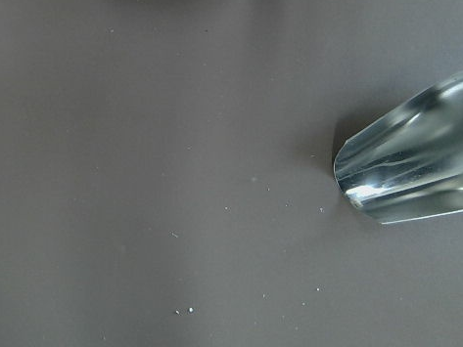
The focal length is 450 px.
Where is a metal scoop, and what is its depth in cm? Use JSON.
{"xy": [418, 151], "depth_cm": 34.0}
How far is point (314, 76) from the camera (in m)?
0.364
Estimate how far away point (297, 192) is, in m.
0.362
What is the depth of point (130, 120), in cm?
37.2
